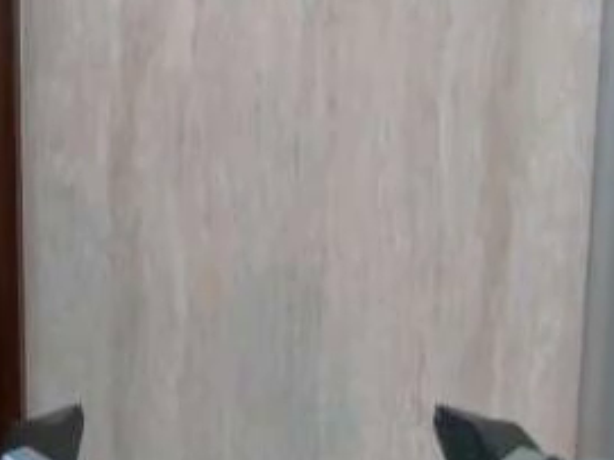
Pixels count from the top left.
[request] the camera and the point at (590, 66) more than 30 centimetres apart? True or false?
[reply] True.
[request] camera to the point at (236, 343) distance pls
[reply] The estimated depth of the point at (236, 343) from the camera is 66.3 centimetres.
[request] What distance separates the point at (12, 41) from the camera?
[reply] The point at (12, 41) has a depth from the camera of 59.0 centimetres.
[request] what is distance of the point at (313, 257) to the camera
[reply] The point at (313, 257) lies at roughly 66.2 centimetres from the camera.
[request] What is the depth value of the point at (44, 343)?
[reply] The distance from the camera to the point at (44, 343) is 64.3 centimetres.
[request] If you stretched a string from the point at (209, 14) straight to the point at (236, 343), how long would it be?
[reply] In the real scene, the point at (209, 14) and the point at (236, 343) are separated by 22.0 centimetres, point to point.
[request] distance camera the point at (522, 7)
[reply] Relative to the camera, the point at (522, 7) sits at a depth of 65.6 centimetres.
